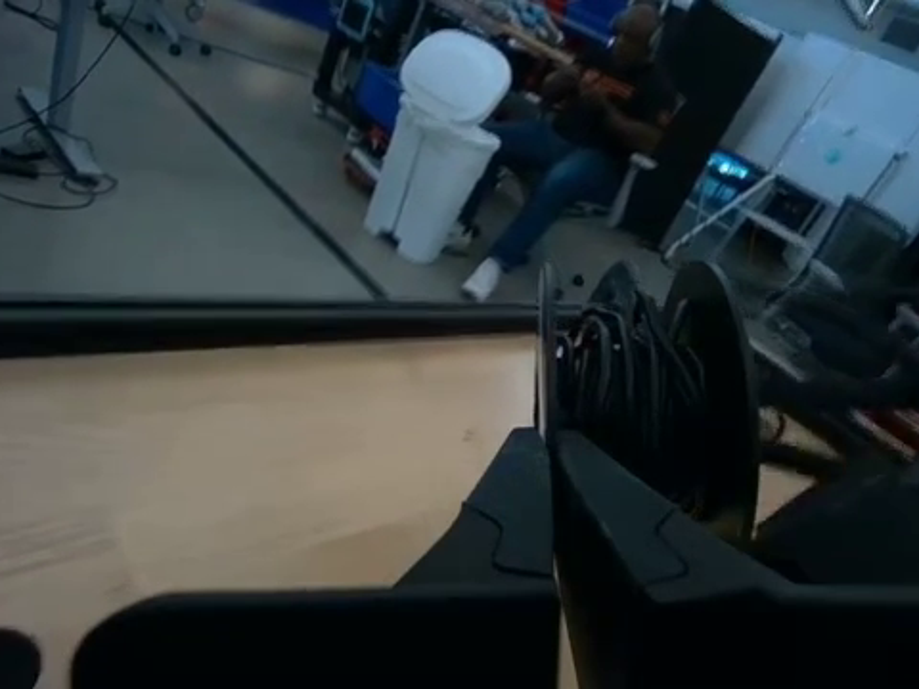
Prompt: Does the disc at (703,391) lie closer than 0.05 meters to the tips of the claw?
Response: yes

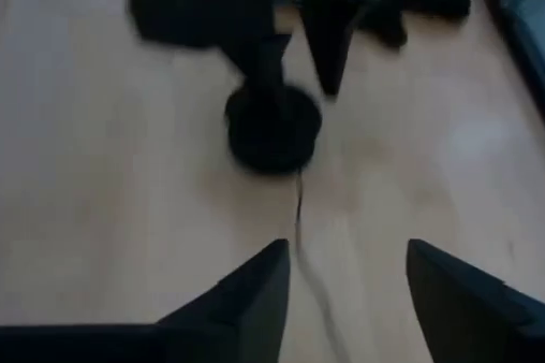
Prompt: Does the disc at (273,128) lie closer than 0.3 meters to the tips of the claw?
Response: yes

